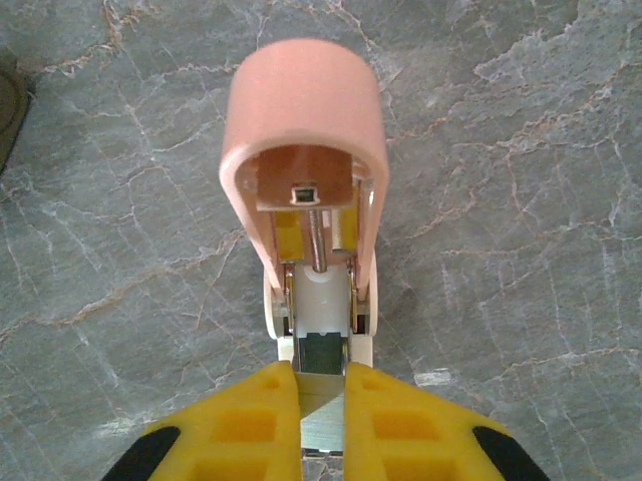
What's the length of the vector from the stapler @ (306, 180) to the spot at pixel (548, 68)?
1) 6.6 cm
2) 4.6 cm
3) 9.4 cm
3

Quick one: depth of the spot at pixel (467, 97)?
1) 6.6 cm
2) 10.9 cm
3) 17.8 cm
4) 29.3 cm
2

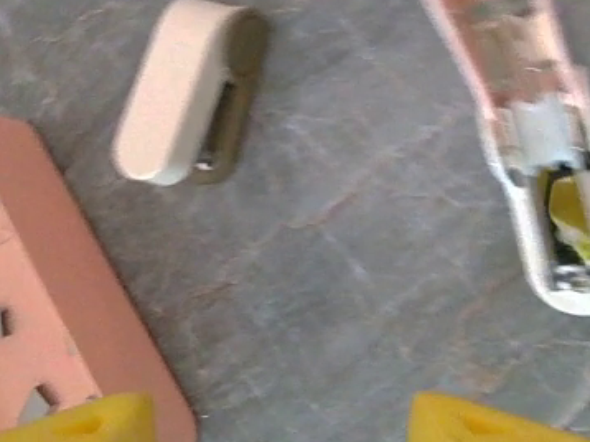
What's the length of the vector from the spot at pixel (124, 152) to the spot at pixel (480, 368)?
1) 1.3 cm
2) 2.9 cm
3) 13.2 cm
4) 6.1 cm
3

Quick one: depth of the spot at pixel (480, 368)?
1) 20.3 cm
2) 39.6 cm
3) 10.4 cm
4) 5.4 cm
1

